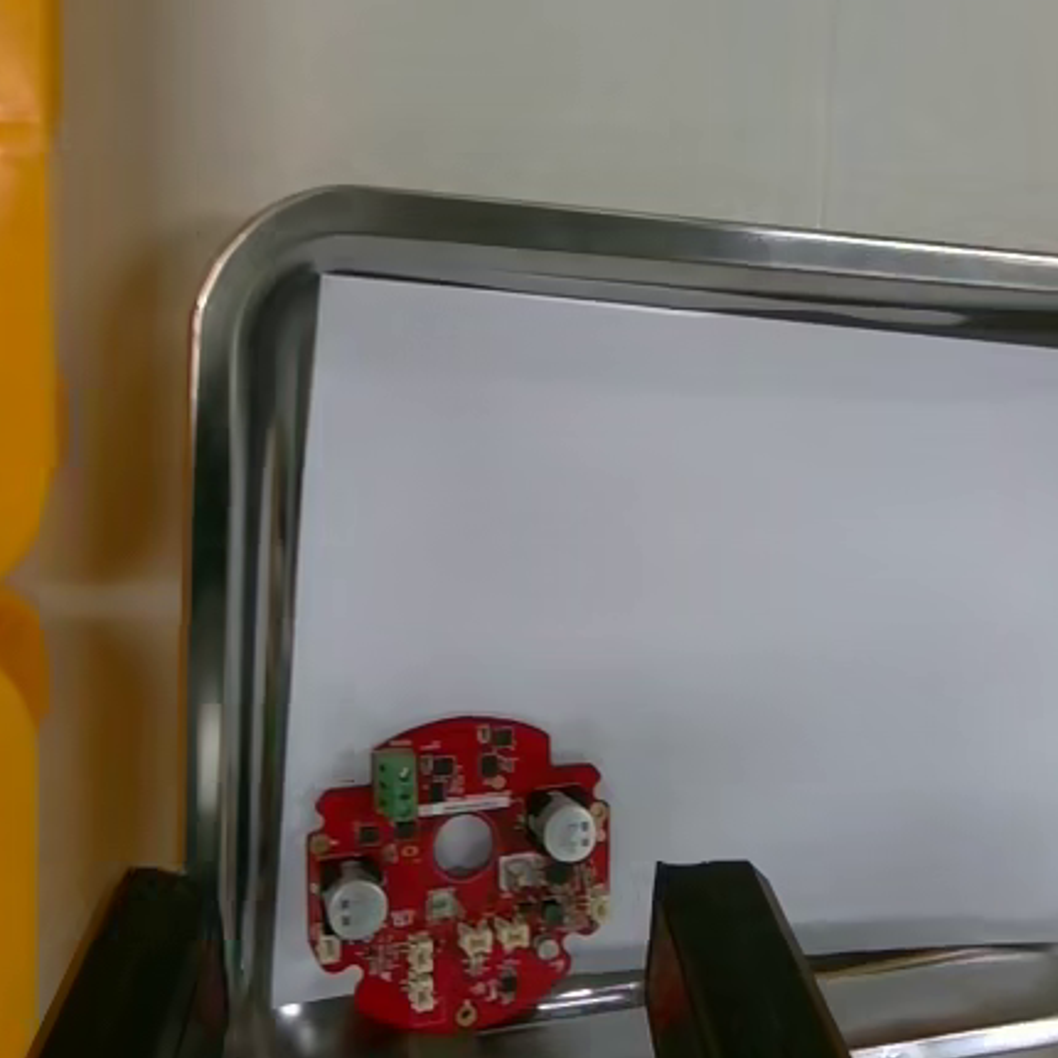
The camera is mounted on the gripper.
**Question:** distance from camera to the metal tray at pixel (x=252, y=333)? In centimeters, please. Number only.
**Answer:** 23.9

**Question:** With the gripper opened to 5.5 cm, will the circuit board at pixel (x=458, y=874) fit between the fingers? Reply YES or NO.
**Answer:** NO.

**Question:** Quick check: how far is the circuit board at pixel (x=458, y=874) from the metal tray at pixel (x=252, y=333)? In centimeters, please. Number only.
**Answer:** 16.8

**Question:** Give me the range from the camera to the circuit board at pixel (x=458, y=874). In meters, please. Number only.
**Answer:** 0.282

